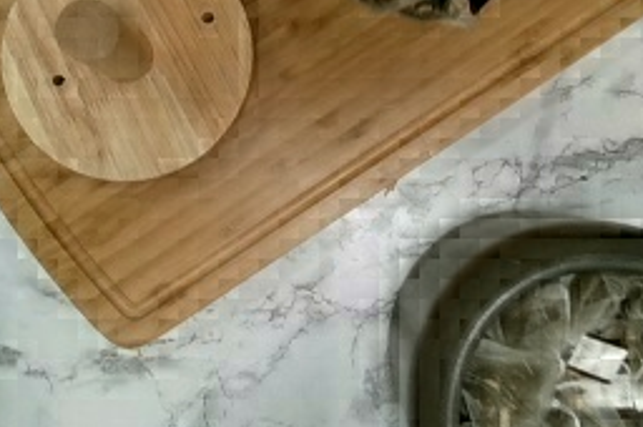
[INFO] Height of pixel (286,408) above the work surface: 0cm
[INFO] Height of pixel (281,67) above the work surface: 2cm
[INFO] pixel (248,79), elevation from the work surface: 4cm
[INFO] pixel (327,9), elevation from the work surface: 2cm
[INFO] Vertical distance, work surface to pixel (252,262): 2cm
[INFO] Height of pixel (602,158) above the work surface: 0cm
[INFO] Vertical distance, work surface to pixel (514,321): 14cm
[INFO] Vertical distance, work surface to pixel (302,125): 2cm
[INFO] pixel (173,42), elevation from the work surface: 4cm
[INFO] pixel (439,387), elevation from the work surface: 14cm
